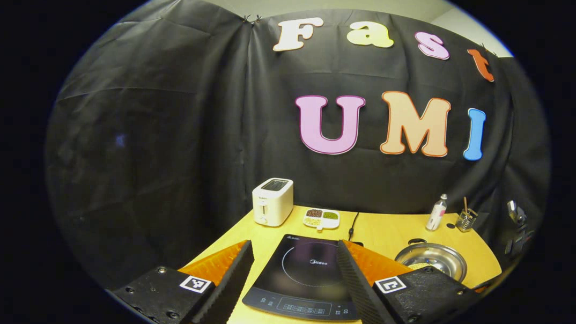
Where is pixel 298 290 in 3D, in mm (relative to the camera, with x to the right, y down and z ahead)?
(19, 333, 287)

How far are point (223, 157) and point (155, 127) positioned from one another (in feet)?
1.44

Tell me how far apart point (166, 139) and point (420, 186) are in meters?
1.14

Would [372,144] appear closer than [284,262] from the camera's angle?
No

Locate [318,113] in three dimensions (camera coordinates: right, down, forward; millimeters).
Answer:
(148, -266, 795)

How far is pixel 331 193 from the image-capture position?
2.761 ft

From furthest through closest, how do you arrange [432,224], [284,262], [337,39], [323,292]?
[337,39]
[432,224]
[284,262]
[323,292]

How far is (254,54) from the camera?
0.88 m

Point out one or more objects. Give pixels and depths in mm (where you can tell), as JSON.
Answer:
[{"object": "cooktop", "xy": [307, 276], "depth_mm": 336}, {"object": "pot", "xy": [432, 257]}]

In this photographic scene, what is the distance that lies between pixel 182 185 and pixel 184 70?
1.876 ft

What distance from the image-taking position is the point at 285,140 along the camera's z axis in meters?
0.90

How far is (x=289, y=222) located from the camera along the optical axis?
2.293 ft

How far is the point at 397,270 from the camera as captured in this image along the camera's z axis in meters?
0.07

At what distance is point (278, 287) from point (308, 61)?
3.444 feet

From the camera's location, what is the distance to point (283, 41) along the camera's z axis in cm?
79.0

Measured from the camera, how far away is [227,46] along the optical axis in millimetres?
725

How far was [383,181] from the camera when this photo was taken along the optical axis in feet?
2.34

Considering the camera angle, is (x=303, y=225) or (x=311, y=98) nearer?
(x=303, y=225)
